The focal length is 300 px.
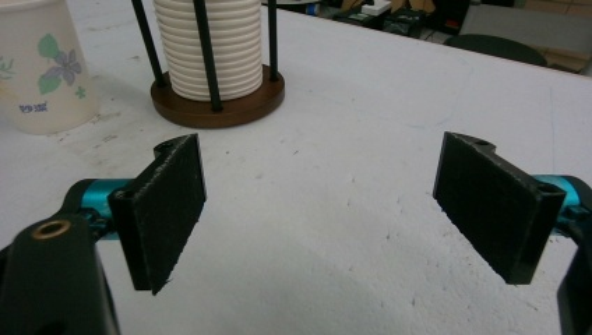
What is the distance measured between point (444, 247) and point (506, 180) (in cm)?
8.5

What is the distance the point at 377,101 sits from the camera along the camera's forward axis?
0.845 feet

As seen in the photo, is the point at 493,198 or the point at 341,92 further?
the point at 341,92

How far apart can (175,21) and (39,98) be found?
100 mm

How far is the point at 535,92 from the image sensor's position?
0.914 ft

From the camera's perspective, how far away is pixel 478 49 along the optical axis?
96.4cm

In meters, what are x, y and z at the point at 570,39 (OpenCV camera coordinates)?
(1.239, -0.575, 1.364)

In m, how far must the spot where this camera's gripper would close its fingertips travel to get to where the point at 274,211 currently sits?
0.057

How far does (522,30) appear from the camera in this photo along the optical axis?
1.420 metres

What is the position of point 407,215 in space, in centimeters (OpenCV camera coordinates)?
(6.0, 2.6, 16.3)

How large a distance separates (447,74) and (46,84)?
0.332 meters

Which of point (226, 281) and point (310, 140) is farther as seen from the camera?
point (310, 140)

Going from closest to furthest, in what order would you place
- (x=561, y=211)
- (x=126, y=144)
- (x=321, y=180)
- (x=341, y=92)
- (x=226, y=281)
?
(x=561, y=211), (x=226, y=281), (x=321, y=180), (x=126, y=144), (x=341, y=92)

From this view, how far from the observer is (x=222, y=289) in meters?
0.129

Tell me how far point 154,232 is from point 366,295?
0.306 ft

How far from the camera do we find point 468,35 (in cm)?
107.5

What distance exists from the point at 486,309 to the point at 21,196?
237mm

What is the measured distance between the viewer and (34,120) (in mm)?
200

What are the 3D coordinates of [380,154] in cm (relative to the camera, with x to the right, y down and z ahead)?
(5.6, -0.9, 20.3)

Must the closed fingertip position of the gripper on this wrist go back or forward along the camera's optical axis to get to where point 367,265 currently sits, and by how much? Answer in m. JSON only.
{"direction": "forward", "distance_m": 0.027}

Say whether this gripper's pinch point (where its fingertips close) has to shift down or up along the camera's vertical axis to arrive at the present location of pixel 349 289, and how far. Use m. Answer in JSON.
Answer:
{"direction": "down", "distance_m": 0.046}

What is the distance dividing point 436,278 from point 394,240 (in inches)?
0.96

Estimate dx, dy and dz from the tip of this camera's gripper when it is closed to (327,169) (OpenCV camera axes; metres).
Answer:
(0.011, -0.005, 0.076)

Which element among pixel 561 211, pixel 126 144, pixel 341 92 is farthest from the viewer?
pixel 341 92

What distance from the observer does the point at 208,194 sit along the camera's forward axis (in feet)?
0.556

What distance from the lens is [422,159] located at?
0.199 metres
